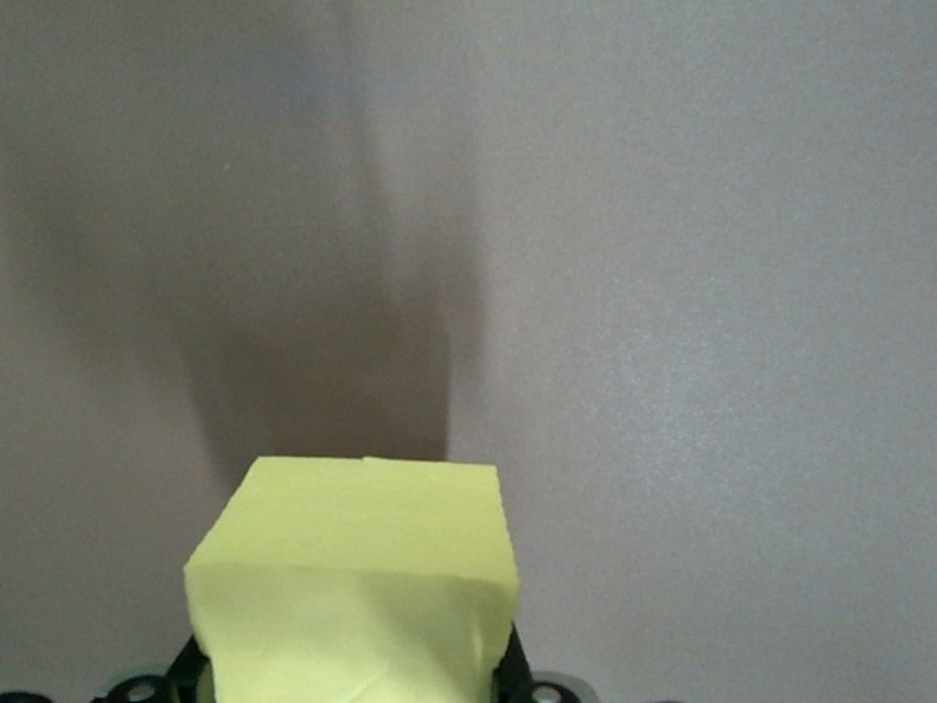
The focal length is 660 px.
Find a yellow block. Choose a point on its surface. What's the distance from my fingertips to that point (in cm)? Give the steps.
Where the fingertips would meet: pixel (362, 655), depth: about 16.4 cm
Yellow block: pixel (351, 585), depth: about 12.3 cm
Ahead = object depth - fingertip depth = 12.3 - 16.4 = -4.1 cm
Right of the fingertips: about 0.1 cm
Down from the fingertips: about -2.9 cm
Total distance = sqrt(ahead^2 + right^2 + down^2) = sqrt((-4.1)^2 + 0.1^2 + (-2.9)^2) = 5.0 cm
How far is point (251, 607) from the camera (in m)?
0.123
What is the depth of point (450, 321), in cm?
20.2
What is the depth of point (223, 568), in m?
0.122
